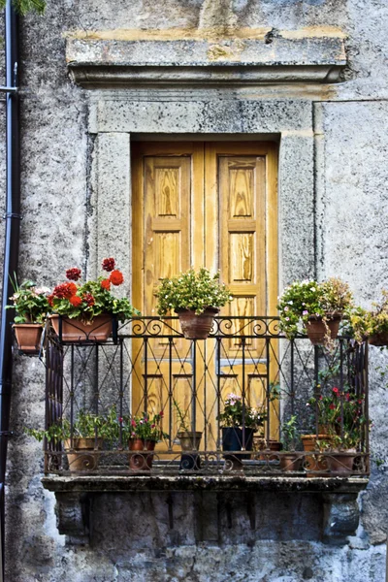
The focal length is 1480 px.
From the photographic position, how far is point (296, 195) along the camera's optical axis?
10641 mm

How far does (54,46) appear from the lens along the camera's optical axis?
427 inches

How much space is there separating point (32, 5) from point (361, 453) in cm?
356

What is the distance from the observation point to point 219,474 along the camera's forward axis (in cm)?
973

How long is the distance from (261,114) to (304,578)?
10.8ft

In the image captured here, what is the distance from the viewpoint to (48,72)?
10.8 meters

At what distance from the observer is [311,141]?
10680 millimetres

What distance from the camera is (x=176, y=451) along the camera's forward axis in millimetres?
9797

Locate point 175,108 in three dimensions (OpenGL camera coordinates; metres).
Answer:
(-0.14, 1.32, -10.73)

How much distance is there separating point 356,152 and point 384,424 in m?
1.96

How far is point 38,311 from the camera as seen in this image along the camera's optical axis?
9898mm

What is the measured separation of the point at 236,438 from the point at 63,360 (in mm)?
1361

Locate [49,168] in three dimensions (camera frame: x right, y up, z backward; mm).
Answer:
(-1039, 885, -10703)

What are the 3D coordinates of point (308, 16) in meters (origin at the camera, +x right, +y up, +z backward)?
(0.84, 2.01, -10.83)

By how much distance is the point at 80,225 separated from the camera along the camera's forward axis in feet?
34.9

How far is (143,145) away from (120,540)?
2.90 m

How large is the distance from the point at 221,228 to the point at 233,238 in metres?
0.11

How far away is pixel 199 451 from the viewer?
9680mm
